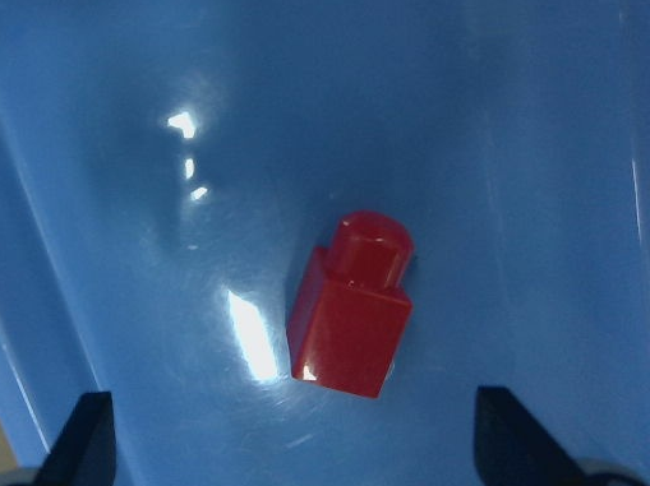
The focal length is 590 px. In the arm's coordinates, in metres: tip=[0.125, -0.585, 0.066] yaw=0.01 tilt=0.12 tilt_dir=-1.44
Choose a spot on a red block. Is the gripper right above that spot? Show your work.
Red block: pixel (353, 309)
Where the gripper would land: (276, 303)
Gap right in the picture ≈ 0.023 m
Gap up in the picture ≈ 0.011 m
Picture right, in the arm's axes = (cos(yaw), sin(yaw)) = (cos(0.01), sin(0.01)) = (1.000, 0.010)
Picture up, in the arm's axes = (-sin(yaw), cos(yaw)) = (-0.010, 1.000)
Move = gap right × picture right + gap up × picture up = 0.023 × (1.000, 0.010) + 0.011 × (-0.010, 1.000) = (0.023, 0.011) m
New position = tip + move = (0.125, -0.585) + (0.023, 0.011) = (0.148, -0.574) m
Distance to move = √(0.023² + 0.011²) = 0.025 m
Lined up (within 0.02 m)? 0.025 ≥ 0.02, so no
